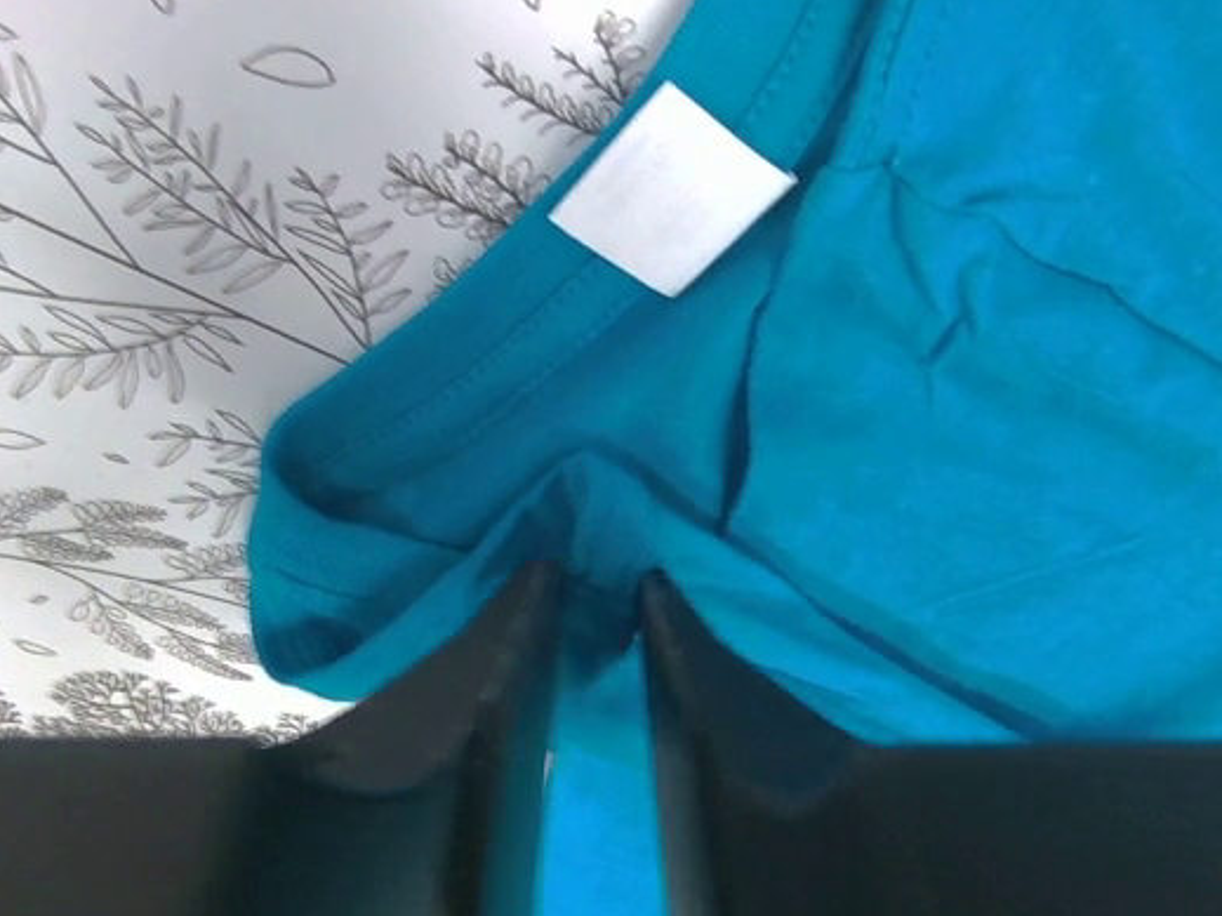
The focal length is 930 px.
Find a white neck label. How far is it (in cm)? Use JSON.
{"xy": [672, 187], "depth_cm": 12.5}
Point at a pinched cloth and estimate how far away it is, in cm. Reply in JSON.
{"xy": [997, 373], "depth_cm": 15.6}
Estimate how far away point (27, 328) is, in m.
0.14
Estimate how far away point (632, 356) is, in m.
0.15
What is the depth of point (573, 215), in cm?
12.7
